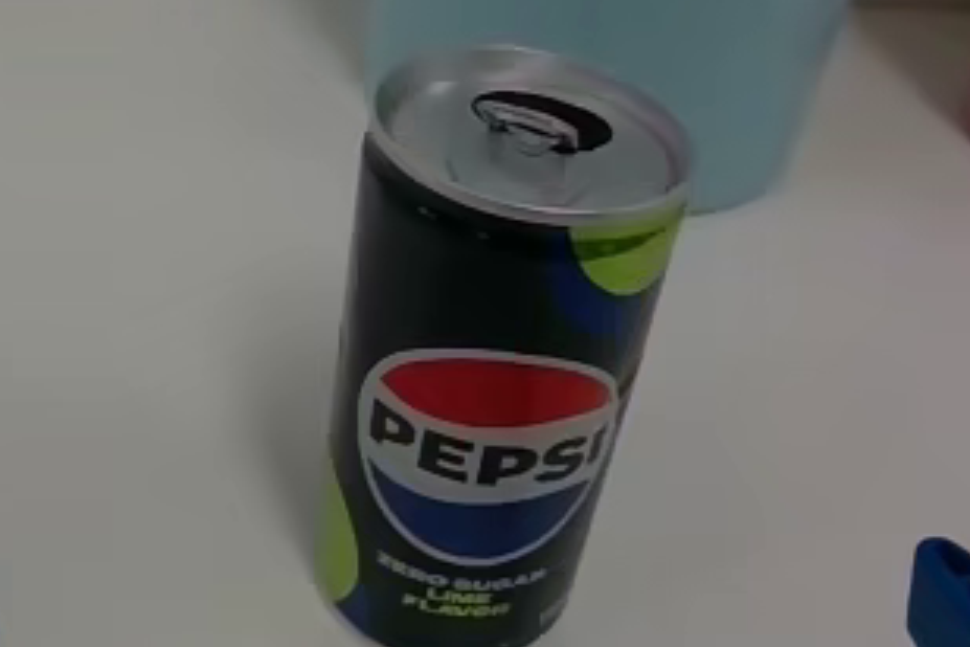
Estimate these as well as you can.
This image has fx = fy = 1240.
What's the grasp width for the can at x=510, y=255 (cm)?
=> 5.0 centimeters.
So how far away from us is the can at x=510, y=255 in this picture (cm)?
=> 17.9 centimeters.
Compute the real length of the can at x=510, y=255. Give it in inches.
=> 4.4 inches.
